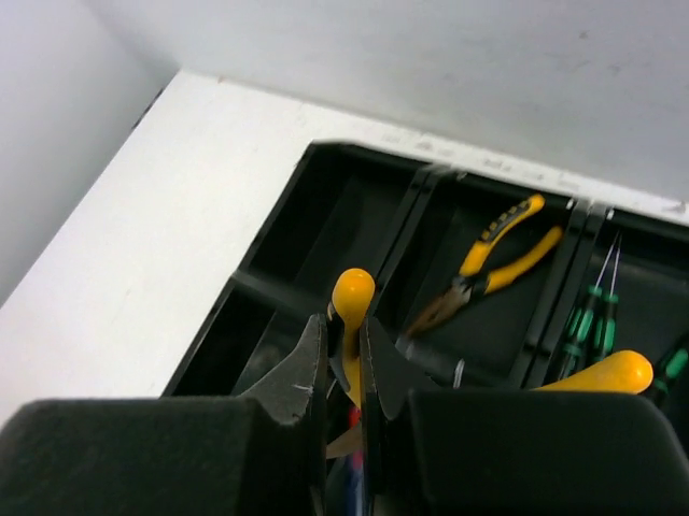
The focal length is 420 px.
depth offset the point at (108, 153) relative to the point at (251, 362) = 29.3 centimetres.
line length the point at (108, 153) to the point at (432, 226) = 59.8 centimetres.
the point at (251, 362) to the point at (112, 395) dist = 16.4 centimetres.
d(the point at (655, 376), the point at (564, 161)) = 19.2 centimetres.
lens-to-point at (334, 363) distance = 14.3 centimetres.
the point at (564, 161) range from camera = 38.0 centimetres.
